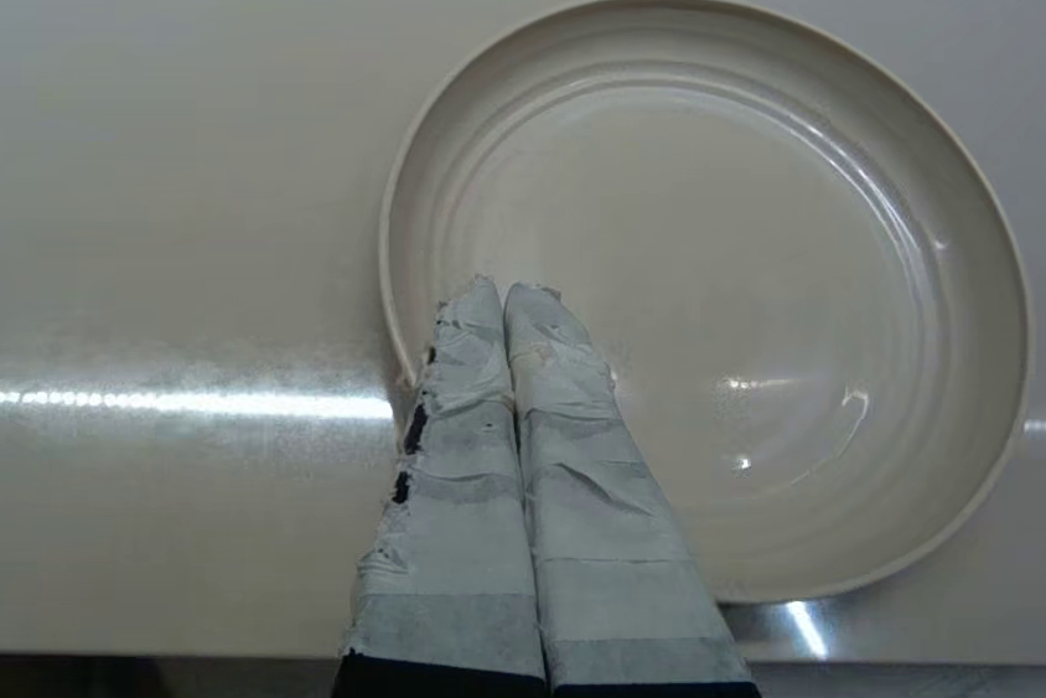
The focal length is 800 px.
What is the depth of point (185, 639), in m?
0.219
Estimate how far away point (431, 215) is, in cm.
26.6
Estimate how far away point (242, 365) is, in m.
0.246
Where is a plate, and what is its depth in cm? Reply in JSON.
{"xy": [707, 287], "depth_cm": 27.3}
